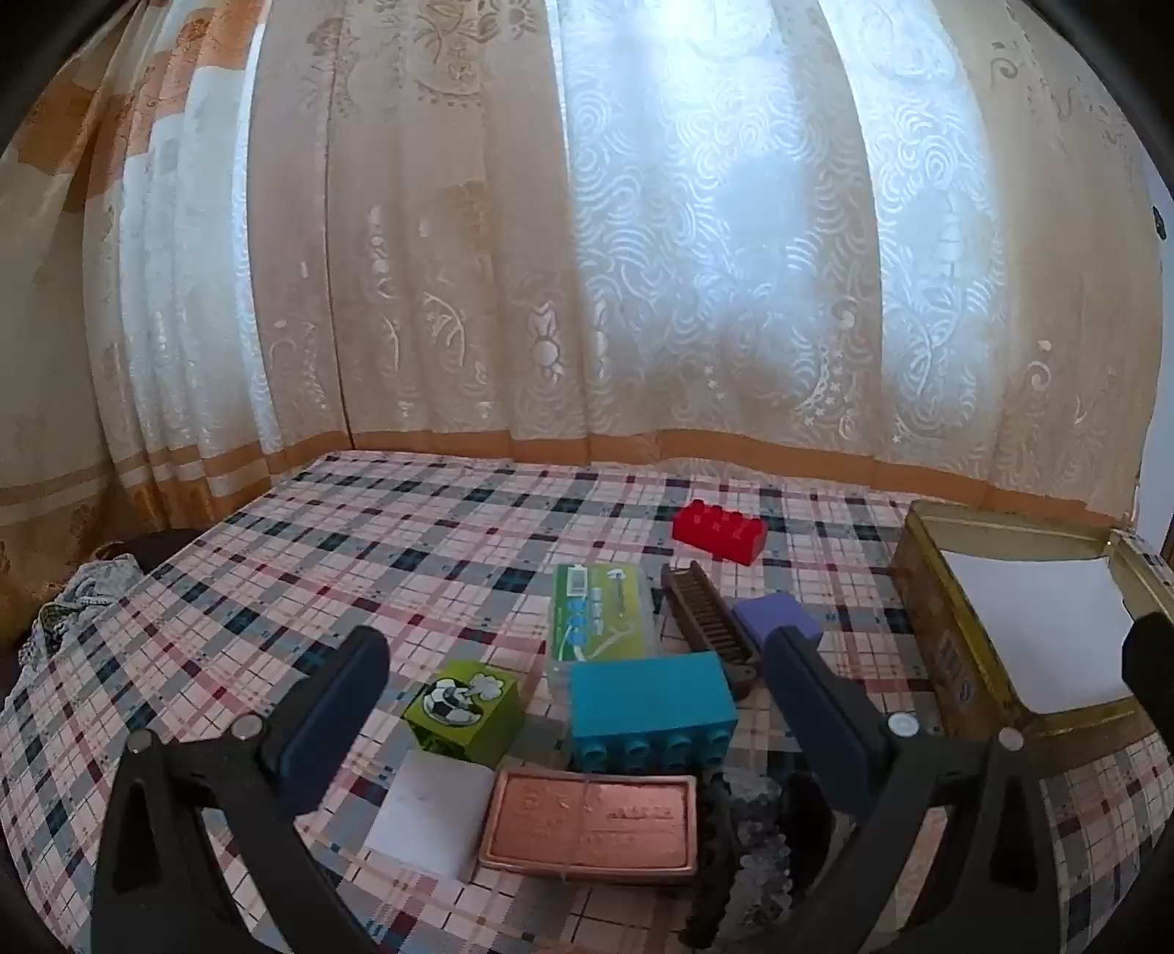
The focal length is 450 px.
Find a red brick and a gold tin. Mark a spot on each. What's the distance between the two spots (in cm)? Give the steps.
Red brick: at (719, 529), depth ≈ 29.6 cm
Gold tin: at (946, 645), depth ≈ 16.3 cm
Difference in the image plane ≈ 10.8 cm
Depth difference = 29.6 - 16.3 = 13.3 cm
Total distance = √(difference in the image plane² + depth difference²) = √(10.8² + 13.3²) = 17.1 cm
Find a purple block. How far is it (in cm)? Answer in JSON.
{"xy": [776, 616], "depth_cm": 21.2}
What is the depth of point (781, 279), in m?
0.315
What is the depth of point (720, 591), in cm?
26.3
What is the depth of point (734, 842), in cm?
10.5
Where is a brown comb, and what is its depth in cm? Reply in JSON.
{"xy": [709, 624], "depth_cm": 22.0}
